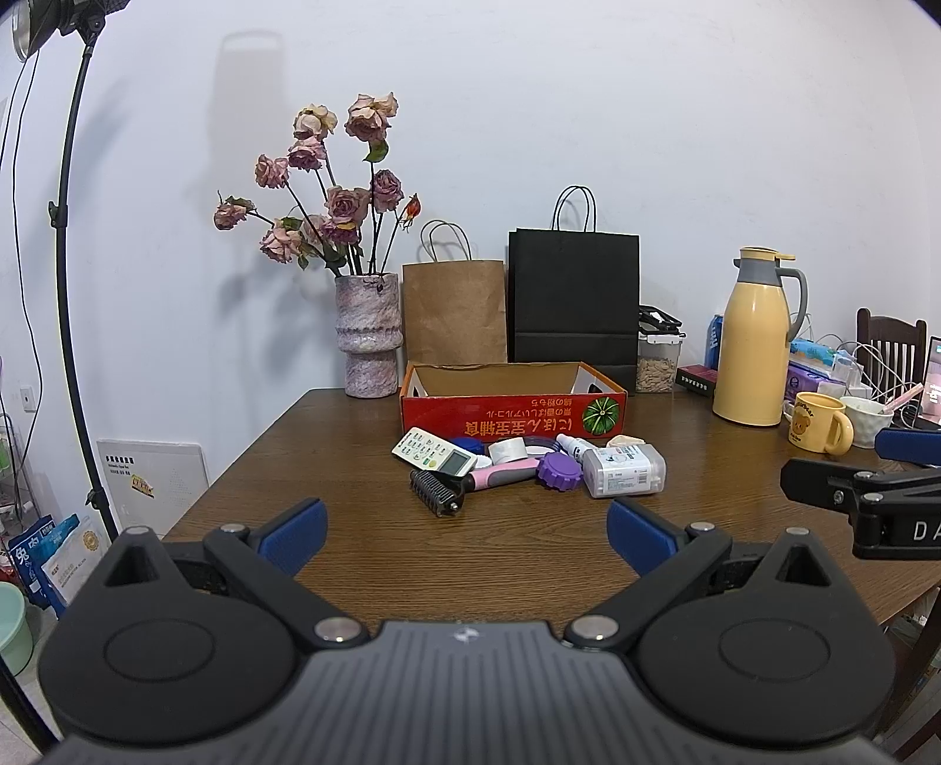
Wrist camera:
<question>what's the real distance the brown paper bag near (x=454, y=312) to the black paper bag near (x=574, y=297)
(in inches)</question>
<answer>9.4 in</answer>
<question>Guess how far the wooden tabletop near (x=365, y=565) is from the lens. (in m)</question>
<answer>0.357 m</answer>
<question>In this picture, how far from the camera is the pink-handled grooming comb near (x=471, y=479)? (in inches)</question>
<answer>19.0 in</answer>
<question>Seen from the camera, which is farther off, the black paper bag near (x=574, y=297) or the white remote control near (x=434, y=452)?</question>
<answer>the black paper bag</answer>
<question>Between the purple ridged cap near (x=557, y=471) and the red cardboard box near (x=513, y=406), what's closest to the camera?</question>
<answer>the purple ridged cap</answer>
